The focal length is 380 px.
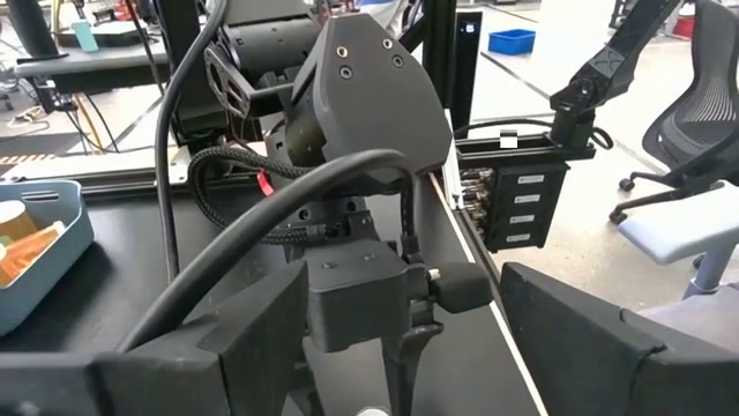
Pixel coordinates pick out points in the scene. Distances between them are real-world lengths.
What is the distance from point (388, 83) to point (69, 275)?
0.480 m

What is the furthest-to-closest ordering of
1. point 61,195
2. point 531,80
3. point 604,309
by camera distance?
point 531,80
point 61,195
point 604,309

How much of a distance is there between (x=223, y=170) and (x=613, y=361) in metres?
0.609

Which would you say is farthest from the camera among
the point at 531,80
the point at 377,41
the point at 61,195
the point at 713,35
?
the point at 531,80

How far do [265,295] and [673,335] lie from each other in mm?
77

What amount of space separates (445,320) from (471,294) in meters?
0.152

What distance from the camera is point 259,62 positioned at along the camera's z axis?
0.710 feet

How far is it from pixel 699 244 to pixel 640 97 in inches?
126.33

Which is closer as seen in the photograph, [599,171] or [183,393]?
[183,393]

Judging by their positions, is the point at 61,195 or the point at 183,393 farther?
the point at 61,195

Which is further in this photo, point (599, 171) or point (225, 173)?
point (599, 171)

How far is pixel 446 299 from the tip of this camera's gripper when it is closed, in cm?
12.4

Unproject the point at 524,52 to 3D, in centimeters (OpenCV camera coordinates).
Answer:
(161.2, -168.4, 393.6)

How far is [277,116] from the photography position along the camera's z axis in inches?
8.59

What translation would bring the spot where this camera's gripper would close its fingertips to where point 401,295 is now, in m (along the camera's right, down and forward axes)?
(0.003, 0.018, 0.057)

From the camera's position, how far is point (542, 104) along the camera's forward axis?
118.99 inches

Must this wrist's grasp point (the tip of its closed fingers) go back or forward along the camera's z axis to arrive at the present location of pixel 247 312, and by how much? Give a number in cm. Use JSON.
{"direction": "back", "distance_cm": 3.8}

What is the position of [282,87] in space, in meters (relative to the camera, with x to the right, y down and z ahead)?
(-0.048, -0.066, 0.200)

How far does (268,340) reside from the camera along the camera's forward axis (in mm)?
74

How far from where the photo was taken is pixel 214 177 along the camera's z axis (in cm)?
59.2

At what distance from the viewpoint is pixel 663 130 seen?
5.076 feet

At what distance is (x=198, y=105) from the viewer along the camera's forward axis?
0.517m

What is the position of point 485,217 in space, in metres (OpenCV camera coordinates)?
(0.203, 0.011, 0.672)

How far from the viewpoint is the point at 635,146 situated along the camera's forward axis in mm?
2406

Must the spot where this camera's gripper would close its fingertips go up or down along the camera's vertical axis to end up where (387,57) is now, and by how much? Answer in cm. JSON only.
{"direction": "up", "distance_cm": 8.7}

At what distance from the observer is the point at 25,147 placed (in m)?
2.657

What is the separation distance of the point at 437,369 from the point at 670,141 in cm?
172.1
